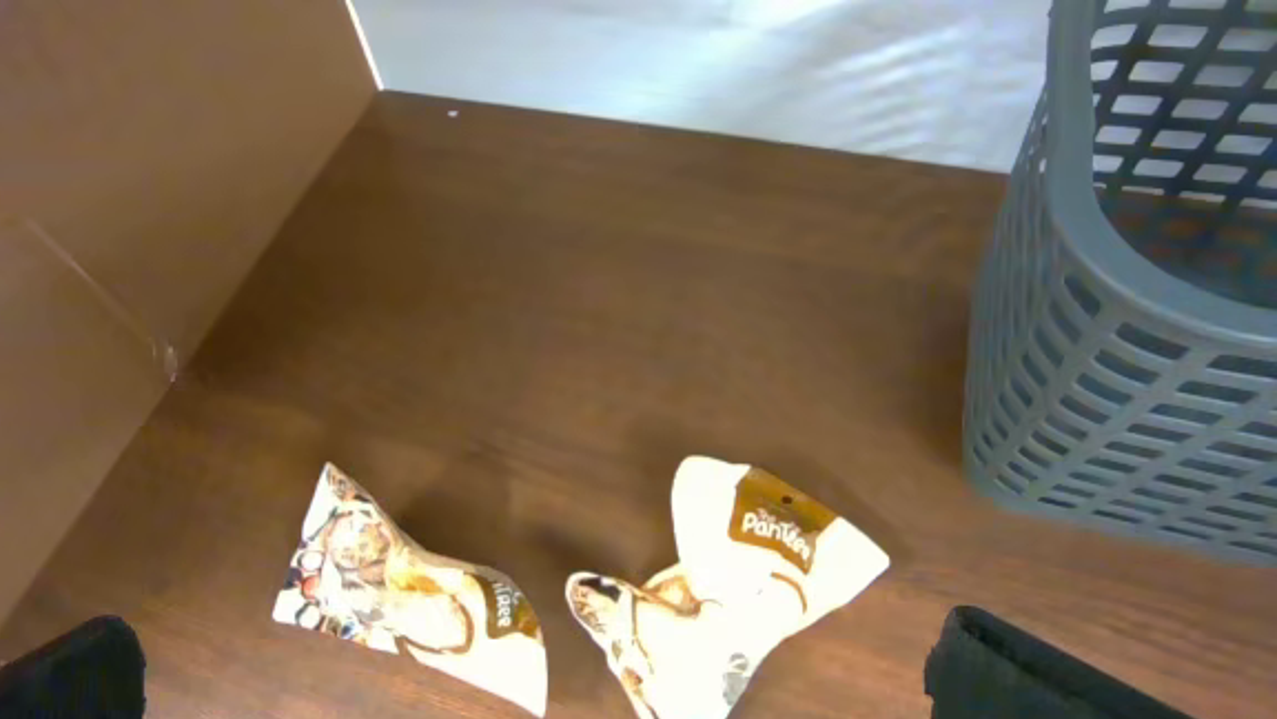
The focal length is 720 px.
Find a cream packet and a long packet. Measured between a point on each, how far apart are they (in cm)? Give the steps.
Cream packet: pixel (378, 591), depth ≈ 48.7 cm
Long packet: pixel (777, 564), depth ≈ 47.0 cm
Gap across the image ≈ 26.6 cm
Depth gap = 48.7 - 47.0 = 1.7 cm
Distance = sqrt(gap across the image^2 + depth gap^2) = sqrt(26.6^2 + 1.7^2) = 26.7 cm
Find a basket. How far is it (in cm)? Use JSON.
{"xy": [1122, 358], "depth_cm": 32.4}
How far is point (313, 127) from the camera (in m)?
0.768
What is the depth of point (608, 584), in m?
0.455
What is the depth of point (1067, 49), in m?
0.337
